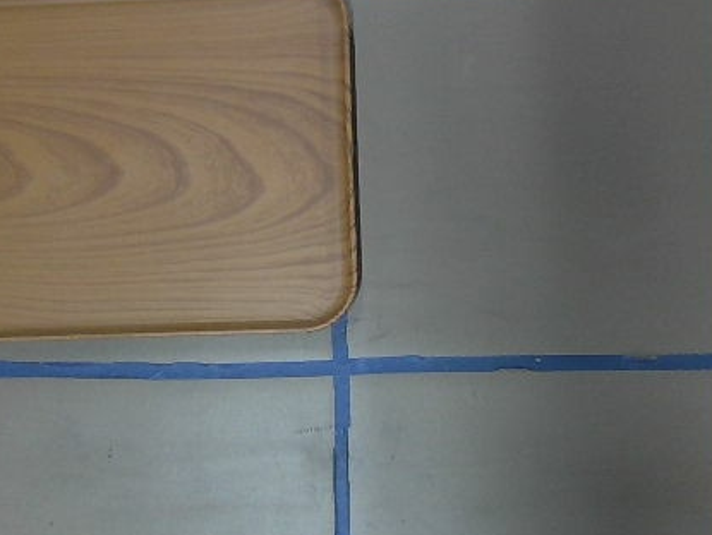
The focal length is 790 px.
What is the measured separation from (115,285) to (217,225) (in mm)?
74

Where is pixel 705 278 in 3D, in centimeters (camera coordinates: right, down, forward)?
(21.6, 0.7, 48.6)

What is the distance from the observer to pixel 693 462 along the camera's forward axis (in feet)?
1.581

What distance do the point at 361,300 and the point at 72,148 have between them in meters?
0.205

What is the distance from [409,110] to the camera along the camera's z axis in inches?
19.67

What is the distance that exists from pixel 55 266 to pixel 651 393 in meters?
0.381

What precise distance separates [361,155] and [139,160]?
0.139m

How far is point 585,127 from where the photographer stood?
1.619 feet

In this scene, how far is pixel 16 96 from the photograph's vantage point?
1.677ft

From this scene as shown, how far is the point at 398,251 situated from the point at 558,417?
144mm

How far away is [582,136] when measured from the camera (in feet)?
1.619

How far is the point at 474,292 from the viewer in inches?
19.42

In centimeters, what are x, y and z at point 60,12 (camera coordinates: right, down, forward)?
(-18.5, -15.9, 51.1)

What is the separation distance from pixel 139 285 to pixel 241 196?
8.5 centimetres

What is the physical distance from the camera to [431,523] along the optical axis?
1.604 ft

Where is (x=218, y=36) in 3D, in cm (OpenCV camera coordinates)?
(-8.5, -14.3, 50.5)

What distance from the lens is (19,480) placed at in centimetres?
50.5

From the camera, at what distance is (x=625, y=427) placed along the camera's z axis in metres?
0.485
